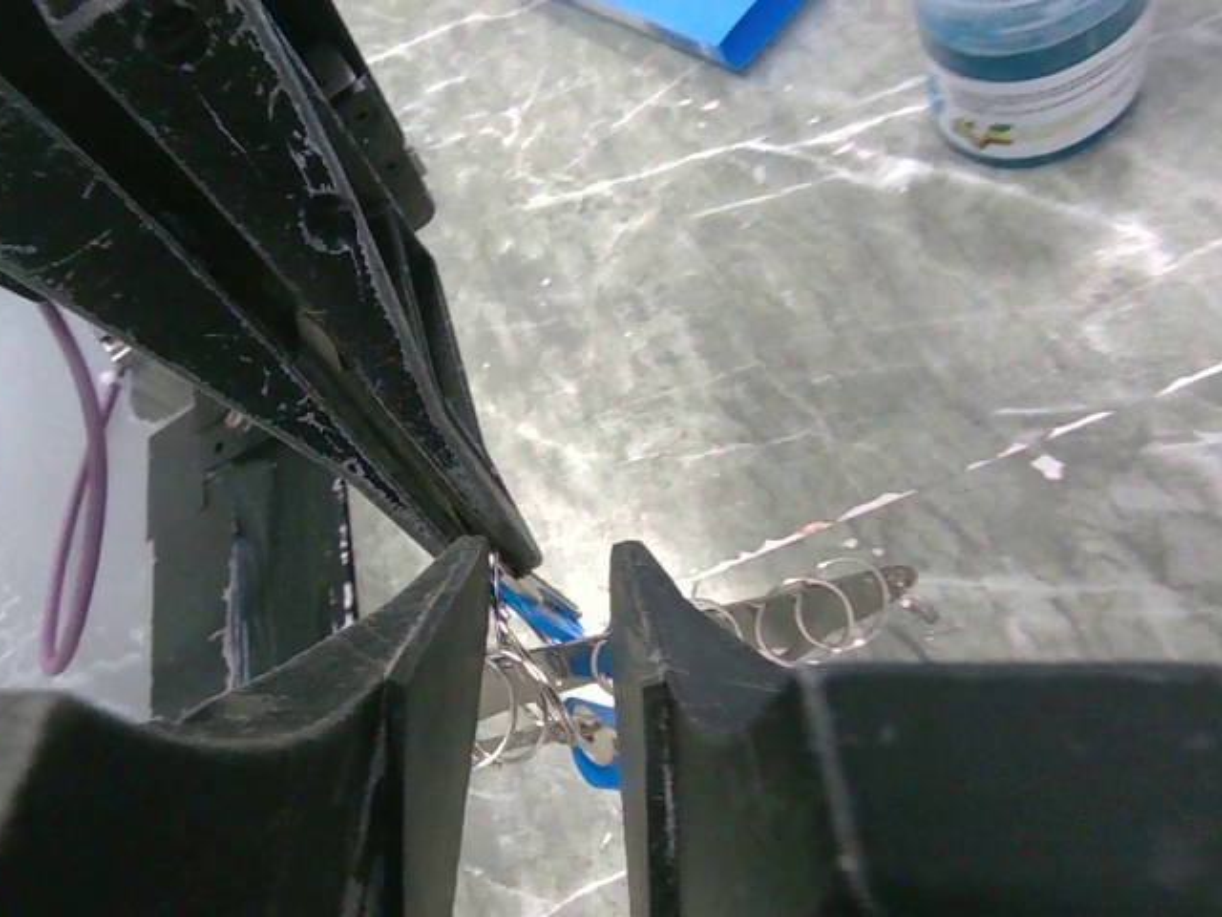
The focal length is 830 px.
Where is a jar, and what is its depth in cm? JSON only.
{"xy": [1035, 62], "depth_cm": 23.5}
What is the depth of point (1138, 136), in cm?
26.2
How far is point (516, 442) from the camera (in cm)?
33.6
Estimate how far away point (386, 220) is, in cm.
16.7
